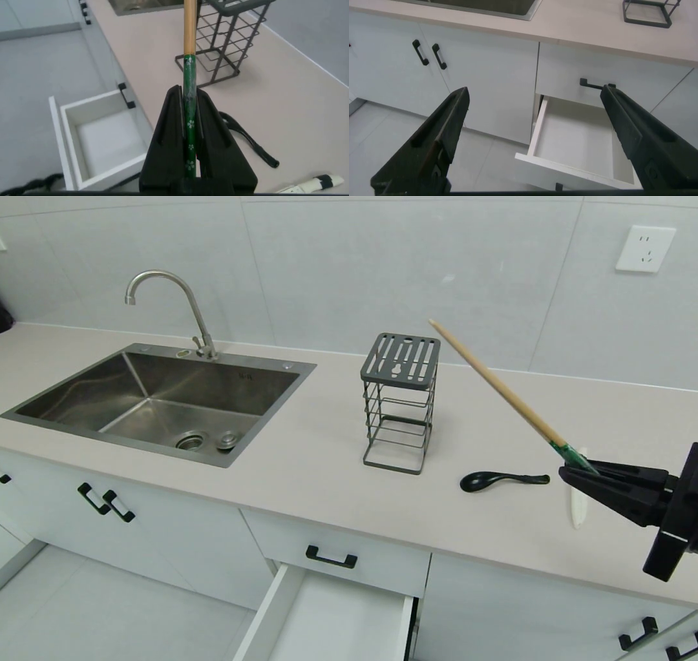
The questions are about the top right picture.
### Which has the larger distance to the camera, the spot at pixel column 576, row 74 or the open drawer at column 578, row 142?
The open drawer at column 578, row 142

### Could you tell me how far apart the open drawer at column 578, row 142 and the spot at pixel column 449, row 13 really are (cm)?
About 62.4 cm

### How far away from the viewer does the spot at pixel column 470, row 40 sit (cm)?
About 51.4 cm

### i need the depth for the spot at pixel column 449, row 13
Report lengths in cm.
About 48.8 cm

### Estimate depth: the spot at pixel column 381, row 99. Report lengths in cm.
About 103.7 cm

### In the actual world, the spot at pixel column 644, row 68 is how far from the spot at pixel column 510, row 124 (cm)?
About 56.9 cm

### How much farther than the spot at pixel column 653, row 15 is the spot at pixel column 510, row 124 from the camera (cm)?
About 28.8 cm

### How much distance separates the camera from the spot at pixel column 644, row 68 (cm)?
About 43.0 cm

